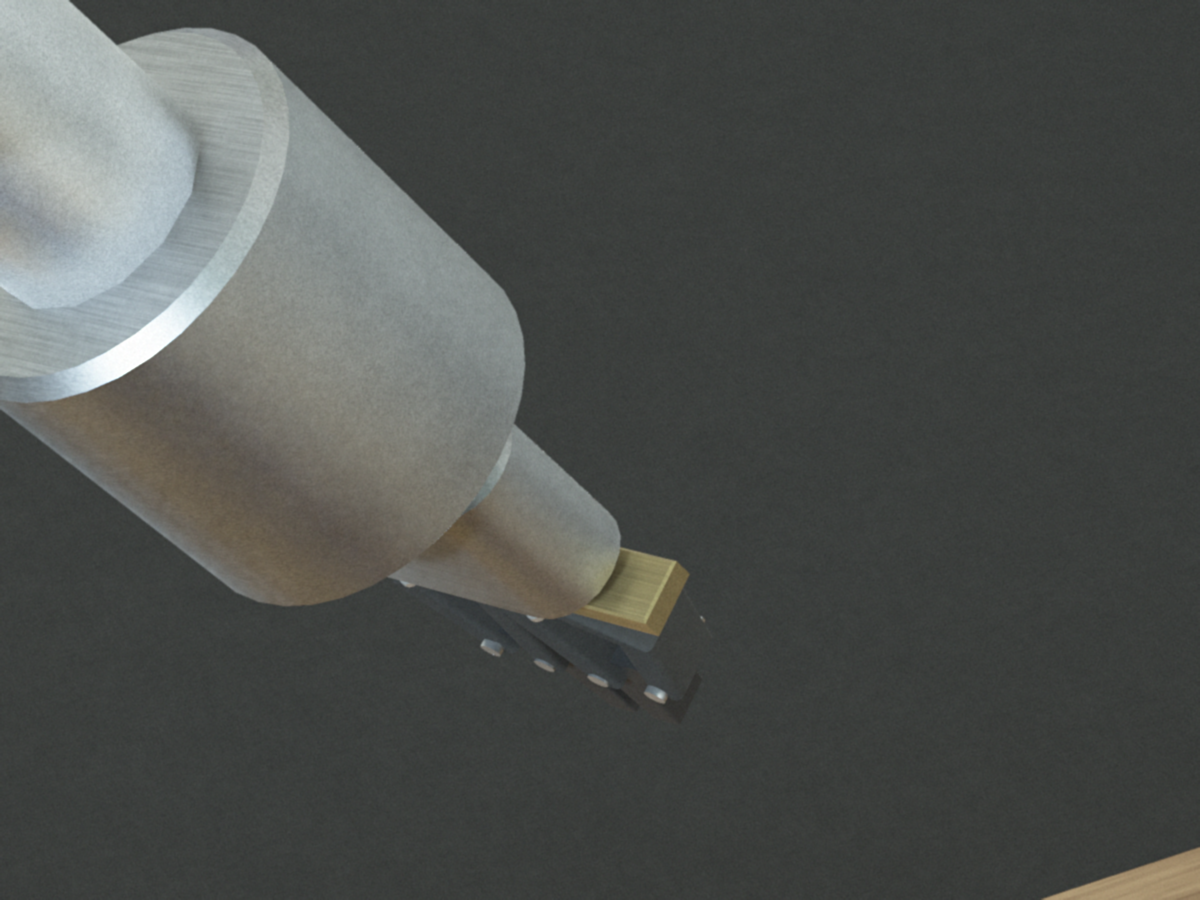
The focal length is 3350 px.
Query: please estimate depth for the surface at (538,1)
No need to be exact. Answer in a sentence.
Result: The camera depth at the surface at (538,1) is 3975 mm.
Query: I want to know how far the surface at (254,107) is from the camera. No need to be exact. Answer in a sentence.
Result: The camera sees the surface at (254,107) at a depth of 548 mm.
Query: Work out which of the surface at (527,235) and the surface at (293,205) is closer to the camera. Answer in a sentence.
Result: Of the surface at (527,235) and the surface at (293,205), the shallower in depth is the surface at (293,205).
Query: Please report the distance between the lens and the surface at (434,204). No need to be exact. Answer in a sentence.
Result: From the lens, the surface at (434,204) is about 3503 mm away.
Query: Please tell me the depth of the surface at (556,465) as seen from the camera. No need to be exact. Answer in a sentence.
Result: Seen from the camera, the surface at (556,465) lies at a depth of 612 mm.
